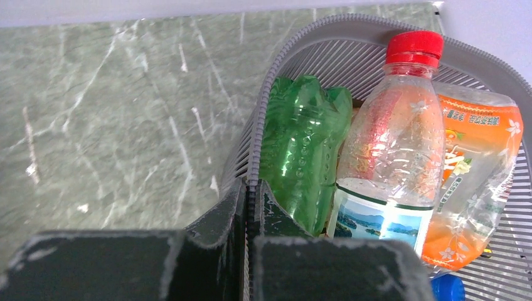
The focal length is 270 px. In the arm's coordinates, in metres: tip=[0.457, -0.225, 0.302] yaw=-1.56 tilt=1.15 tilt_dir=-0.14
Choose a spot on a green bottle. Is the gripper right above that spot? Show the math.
Green bottle: at (302, 150)
Spot straight below the gripper: (201, 205)
Error right in the image ≈ 0.033 m
Error up in the image ≈ 0.024 m
Image right, in the arm's axes = (cos(yaw), sin(yaw)) = (cos(-1.56), sin(-1.56)) = (0.011, -1.000)
Image up, in the arm's axes = (-sin(yaw), cos(yaw)) = (1.000, 0.011)
Move = error right * image right + error up * image up = 0.033 * (0.011, -1.000) + 0.024 * (1.000, 0.011) = (0.024, -0.033) m
Goal = tip + move = (0.457, -0.225) + (0.024, -0.033) = (0.481, -0.258) m
Length of the move = sqrt(0.024^2 + (-0.033)^2) = 0.041 m
Lined up (within 0.02 m)? 0.041 >= 0.02, so no
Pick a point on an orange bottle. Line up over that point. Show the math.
Orange bottle: at (477, 170)
Spot straight below the gripper: (201, 205)
Error right in the image ≈ 0.176 m
Error up in the image ≈ 0.019 m
Image right, in the arm's axes = (cos(yaw), sin(yaw)) = (cos(-1.56), sin(-1.56)) = (0.011, -1.000)
Image up, in the arm's axes = (-sin(yaw), cos(yaw)) = (1.000, 0.011)
Move = error right * image right + error up * image up = 0.176 * (0.011, -1.000) + 0.019 * (1.000, 0.011) = (0.021, -0.176) m
Goal = tip + move = (0.457, -0.225) + (0.021, -0.176) = (0.478, -0.401) m
Length of the move = sqrt(0.021^2 + (-0.176)^2) = 0.177 m
Lined up already (within 0.02 m)? 0.177 >= 0.02, so no
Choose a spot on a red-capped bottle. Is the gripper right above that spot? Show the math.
Red-capped bottle: at (395, 137)
Spot straight below the gripper: (201, 205)
Error right in the image ≈ 0.083 m
Error up in the image ≈ 0.030 m
Image right, in the arm's axes = (cos(yaw), sin(yaw)) = (cos(-1.56), sin(-1.56)) = (0.011, -1.000)
Image up, in the arm's axes = (-sin(yaw), cos(yaw)) = (1.000, 0.011)
Move = error right * image right + error up * image up = 0.083 * (0.011, -1.000) + 0.030 * (1.000, 0.011) = (0.031, -0.083) m
Goal = tip + move = (0.457, -0.225) + (0.031, -0.083) = (0.488, -0.308) m
Length of the move = sqrt(0.031^2 + (-0.083)^2) = 0.089 m
Lined up (within 0.02 m)? 0.089 >= 0.02, so no
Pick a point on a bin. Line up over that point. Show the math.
Bin: at (325, 31)
Spot straight below the gripper: (201, 205)
Error right in the image ≈ 0.042 m
Error up in the image ≈ 0.099 m
Image right, in the arm's axes = (cos(yaw), sin(yaw)) = (cos(-1.56), sin(-1.56)) = (0.011, -1.000)
Image up, in the arm's axes = (-sin(yaw), cos(yaw)) = (1.000, 0.011)
Move = error right * image right + error up * image up = 0.042 * (0.011, -1.000) + 0.099 * (1.000, 0.011) = (0.099, -0.041) m
Goal = tip + move = (0.457, -0.225) + (0.099, -0.041) = (0.556, -0.266) m
Length of the move = sqrt(0.099^2 + (-0.041)^2) = 0.107 m
Lined up already (within 0.02 m)? 0.107 >= 0.02, so no
